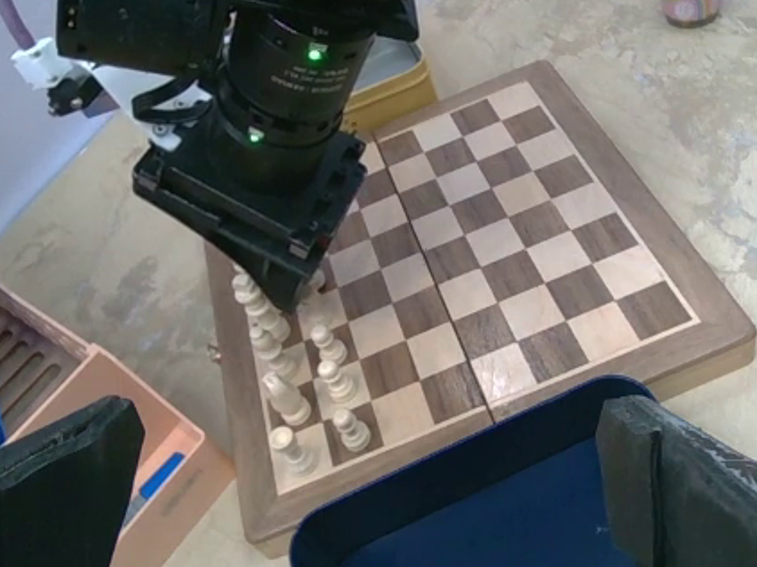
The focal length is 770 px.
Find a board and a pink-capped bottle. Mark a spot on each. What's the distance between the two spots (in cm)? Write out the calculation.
Board: at (521, 279), depth: about 45.7 cm
Pink-capped bottle: at (684, 9), depth: about 59.1 cm
Difference across the image: about 25.3 cm
Depth difference = 59.1 - 45.7 = 13.4 cm
Distance = sqrt(difference across the image^2 + depth difference^2) = sqrt(25.3^2 + 13.4^2) = 28.6 cm
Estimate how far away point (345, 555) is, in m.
0.40
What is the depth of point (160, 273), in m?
0.59
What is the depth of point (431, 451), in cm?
40.1
